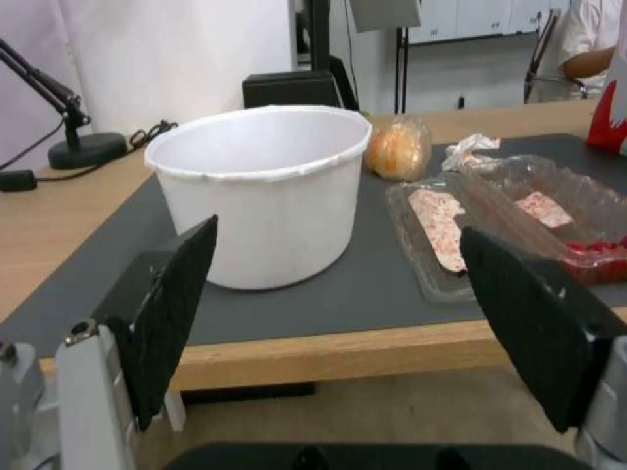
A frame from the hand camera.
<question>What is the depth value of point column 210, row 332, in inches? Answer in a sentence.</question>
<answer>From the viewpoint of this photo, point column 210, row 332 is 10.0 inches away.</answer>
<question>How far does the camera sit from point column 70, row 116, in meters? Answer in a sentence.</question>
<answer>The distance from the camera to point column 70, row 116 is 0.608 meters.</answer>
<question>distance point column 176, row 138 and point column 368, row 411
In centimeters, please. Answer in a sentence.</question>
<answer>distance from point column 176, row 138 to point column 368, row 411 is roughly 101.0 centimeters</answer>
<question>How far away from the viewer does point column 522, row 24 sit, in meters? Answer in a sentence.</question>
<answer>The camera is separated from point column 522, row 24 by 2.609 meters.</answer>
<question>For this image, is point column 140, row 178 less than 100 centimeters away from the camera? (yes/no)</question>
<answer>yes</answer>
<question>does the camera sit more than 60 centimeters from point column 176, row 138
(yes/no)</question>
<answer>no</answer>
